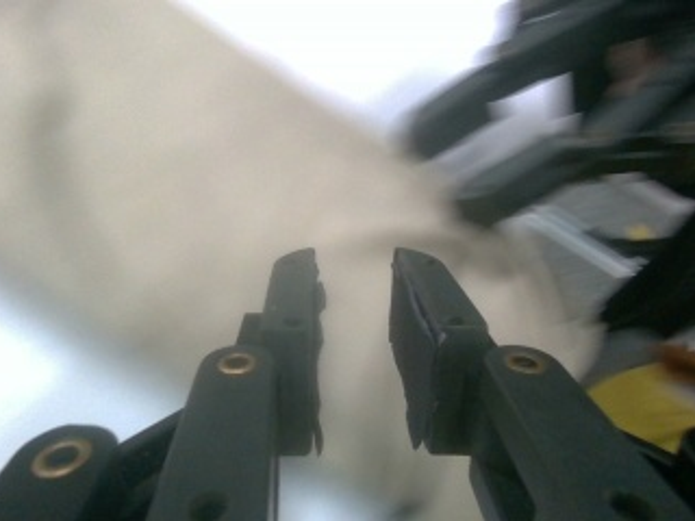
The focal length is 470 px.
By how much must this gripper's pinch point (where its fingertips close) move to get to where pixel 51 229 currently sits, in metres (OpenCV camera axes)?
(-0.081, -0.016, 0.008)

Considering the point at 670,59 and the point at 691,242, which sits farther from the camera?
the point at 691,242

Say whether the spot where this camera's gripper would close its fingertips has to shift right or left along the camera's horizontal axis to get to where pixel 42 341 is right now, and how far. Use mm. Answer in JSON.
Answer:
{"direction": "left", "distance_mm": 68}

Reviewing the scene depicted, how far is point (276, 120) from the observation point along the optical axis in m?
0.186

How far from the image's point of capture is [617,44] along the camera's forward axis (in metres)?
0.173

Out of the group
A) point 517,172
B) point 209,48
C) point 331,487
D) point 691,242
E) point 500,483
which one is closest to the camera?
point 500,483

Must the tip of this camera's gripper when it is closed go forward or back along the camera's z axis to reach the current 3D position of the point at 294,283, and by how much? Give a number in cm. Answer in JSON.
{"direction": "back", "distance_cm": 2.0}

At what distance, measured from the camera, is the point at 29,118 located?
148 millimetres

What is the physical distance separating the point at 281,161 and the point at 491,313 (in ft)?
0.306

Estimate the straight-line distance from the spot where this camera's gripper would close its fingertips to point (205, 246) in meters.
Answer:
0.051

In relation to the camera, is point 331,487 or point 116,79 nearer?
point 331,487

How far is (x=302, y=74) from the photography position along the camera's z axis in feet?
0.683

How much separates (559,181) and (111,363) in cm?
13.9

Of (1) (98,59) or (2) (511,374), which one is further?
(1) (98,59)

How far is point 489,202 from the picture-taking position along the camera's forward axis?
156mm

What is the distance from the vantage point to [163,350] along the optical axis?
111 mm

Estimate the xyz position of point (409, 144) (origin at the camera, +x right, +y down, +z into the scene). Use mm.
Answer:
(24, -45, 187)

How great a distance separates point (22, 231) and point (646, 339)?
0.333 m

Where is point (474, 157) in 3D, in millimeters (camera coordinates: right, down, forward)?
(56, -46, 216)

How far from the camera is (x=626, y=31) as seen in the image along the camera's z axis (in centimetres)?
17.0

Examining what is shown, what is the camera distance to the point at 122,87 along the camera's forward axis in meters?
0.168

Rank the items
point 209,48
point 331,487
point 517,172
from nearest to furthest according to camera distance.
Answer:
point 331,487 → point 517,172 → point 209,48

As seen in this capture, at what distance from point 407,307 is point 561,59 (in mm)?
138

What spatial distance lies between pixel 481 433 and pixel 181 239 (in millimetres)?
100

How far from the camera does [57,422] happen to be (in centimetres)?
9.1

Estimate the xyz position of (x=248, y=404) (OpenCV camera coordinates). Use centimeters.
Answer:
(-1.3, 1.9, 6.0)

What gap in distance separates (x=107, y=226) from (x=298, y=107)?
98mm
